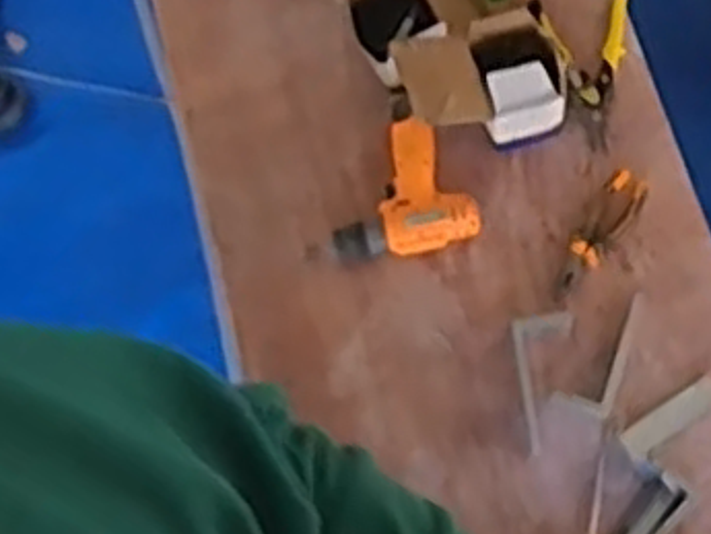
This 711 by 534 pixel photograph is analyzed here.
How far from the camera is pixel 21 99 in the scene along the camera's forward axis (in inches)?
95.27

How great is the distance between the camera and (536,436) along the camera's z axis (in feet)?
4.734

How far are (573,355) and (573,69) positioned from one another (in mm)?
376

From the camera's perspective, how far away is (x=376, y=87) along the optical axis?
1.577 m

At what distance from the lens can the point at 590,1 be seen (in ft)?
5.161

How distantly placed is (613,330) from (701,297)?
0.390ft

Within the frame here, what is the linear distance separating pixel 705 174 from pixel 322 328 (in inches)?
35.13

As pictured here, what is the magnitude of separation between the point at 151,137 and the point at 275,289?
39.11 inches

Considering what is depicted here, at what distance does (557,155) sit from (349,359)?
0.362 m

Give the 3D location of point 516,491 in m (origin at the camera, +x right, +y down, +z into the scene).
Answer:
(0.188, 0.262, 1.417)

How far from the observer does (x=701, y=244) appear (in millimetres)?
1469

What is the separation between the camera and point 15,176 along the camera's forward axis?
2.480m

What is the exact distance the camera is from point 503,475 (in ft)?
4.689

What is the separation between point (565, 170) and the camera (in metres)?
1.517

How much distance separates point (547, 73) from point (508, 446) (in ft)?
1.469

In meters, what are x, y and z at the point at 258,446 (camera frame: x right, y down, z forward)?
(-0.024, 0.046, 0.330)

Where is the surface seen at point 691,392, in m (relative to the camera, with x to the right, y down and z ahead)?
(0.399, 0.152, 1.414)

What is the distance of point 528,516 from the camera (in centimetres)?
140.0
